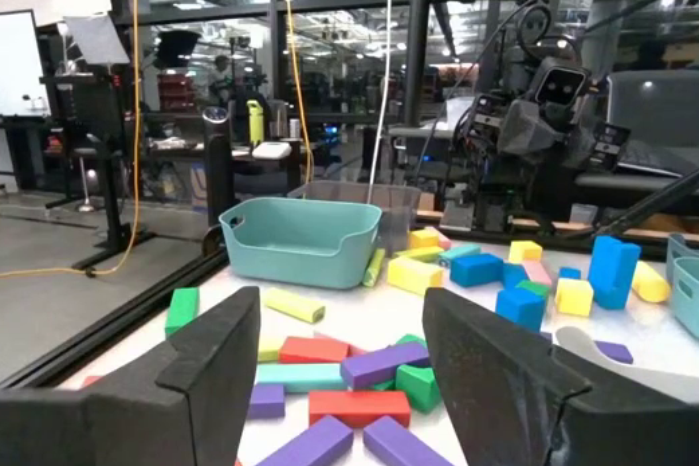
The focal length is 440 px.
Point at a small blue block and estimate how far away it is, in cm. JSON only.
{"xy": [478, 269], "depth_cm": 54.9}
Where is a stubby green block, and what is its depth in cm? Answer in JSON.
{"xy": [415, 379], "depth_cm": 33.8}
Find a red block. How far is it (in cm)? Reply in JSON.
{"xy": [358, 407], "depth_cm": 32.7}
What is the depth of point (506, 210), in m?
0.692
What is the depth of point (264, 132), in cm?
250.2
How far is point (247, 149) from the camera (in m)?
2.422
